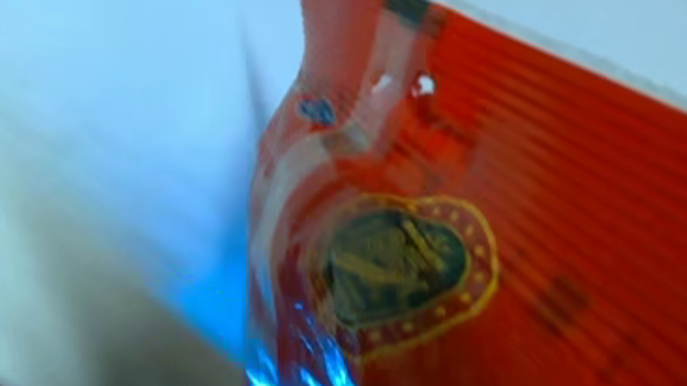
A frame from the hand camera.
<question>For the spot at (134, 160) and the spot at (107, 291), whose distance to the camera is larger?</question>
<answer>spot at (107, 291)</answer>
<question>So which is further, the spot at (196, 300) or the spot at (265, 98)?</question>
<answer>spot at (196, 300)</answer>
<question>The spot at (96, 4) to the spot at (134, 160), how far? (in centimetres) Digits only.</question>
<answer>5.7</answer>
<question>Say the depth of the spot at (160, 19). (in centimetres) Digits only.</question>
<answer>21.6</answer>
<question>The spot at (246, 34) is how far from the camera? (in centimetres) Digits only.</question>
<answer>21.7</answer>
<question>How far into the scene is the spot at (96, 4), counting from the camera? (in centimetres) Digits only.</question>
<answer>21.6</answer>
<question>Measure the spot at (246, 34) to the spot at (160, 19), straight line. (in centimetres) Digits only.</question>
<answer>3.0</answer>
